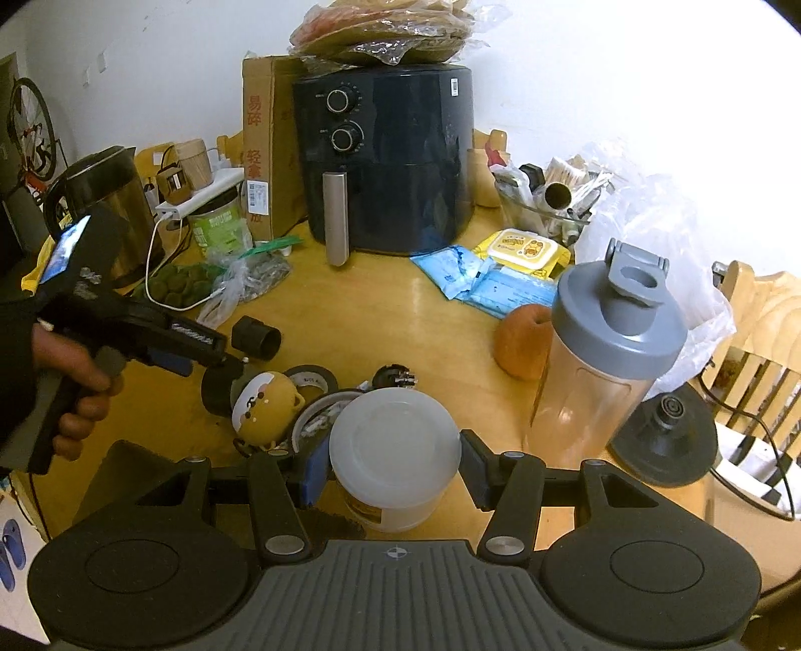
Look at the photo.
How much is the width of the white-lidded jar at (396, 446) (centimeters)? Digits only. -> 4.7
